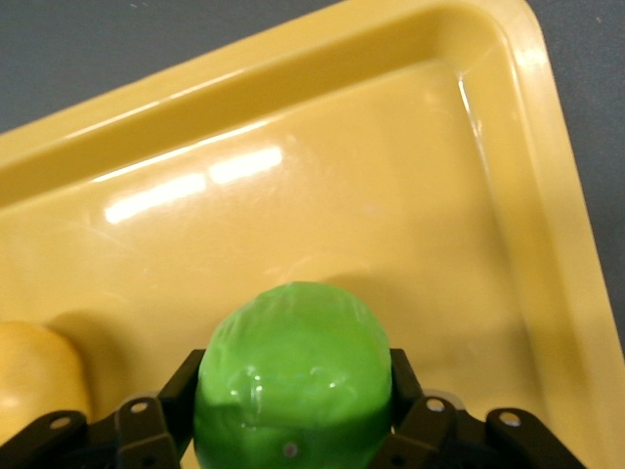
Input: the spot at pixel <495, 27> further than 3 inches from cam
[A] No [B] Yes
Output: B
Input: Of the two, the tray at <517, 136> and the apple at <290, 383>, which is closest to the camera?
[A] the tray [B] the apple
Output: B
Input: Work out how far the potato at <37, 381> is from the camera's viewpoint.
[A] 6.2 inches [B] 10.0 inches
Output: A
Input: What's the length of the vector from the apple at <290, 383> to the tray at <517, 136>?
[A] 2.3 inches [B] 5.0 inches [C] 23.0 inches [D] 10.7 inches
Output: B
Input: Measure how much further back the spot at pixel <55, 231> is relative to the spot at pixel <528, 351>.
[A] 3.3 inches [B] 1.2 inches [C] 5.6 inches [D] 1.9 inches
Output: B
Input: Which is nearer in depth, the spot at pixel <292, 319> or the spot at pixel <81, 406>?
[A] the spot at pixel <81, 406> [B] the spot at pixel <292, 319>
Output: B
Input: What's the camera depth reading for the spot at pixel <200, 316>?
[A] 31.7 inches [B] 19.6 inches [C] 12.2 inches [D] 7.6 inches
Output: D
